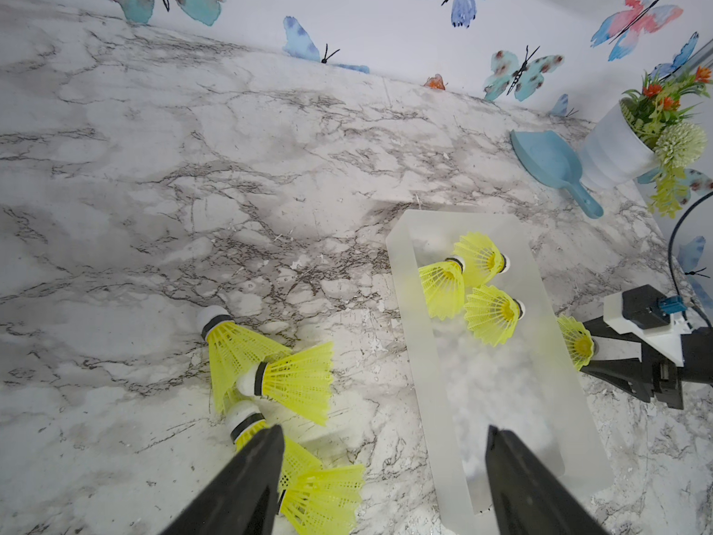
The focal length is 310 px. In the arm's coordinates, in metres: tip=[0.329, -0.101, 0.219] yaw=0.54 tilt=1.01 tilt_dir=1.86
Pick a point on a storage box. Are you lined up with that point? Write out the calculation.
Storage box: at (511, 386)
Going straight down, the gripper lands at: (299, 442)
Error right in the image ≈ 0.243 m
Error up in the image ≈ 0.055 m
Image right, in the arm's axes = (cos(yaw), sin(yaw)) = (cos(0.54), sin(0.54)) = (0.858, 0.514)
Image up, in the arm's axes = (-sin(yaw), cos(yaw)) = (-0.514, 0.858)
Move = error right × image right + error up × image up = 0.243 × (0.858, 0.514) + 0.055 × (-0.514, 0.858) = (0.180, 0.172) m
New position = tip + move = (0.329, -0.101) + (0.180, 0.172) = (0.509, 0.071) m
Length of the move = √(0.180² + 0.172²) = 0.249 m
Lined up (within 0.02 m)? 0.249 ≥ 0.02, so no
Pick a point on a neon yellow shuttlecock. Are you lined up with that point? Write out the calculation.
Neon yellow shuttlecock: at (493, 311)
Going straight down, the gripper lands at: (299, 442)
Error right in the image ≈ 0.204 m
Error up in the image ≈ 0.125 m
Image right, in the arm's axes = (cos(yaw), sin(yaw)) = (cos(0.54), sin(0.54)) = (0.858, 0.514)
Image up, in the arm's axes = (-sin(yaw), cos(yaw)) = (-0.514, 0.858)
Move = error right × image right + error up × image up = 0.204 × (0.858, 0.514) + 0.125 × (-0.514, 0.858) = (0.111, 0.212) m
New position = tip + move = (0.329, -0.101) + (0.111, 0.212) = (0.440, 0.111) m
Length of the move = √(0.111² + 0.212²) = 0.239 m
Lined up (within 0.02 m)? 0.239 ≥ 0.02, so no
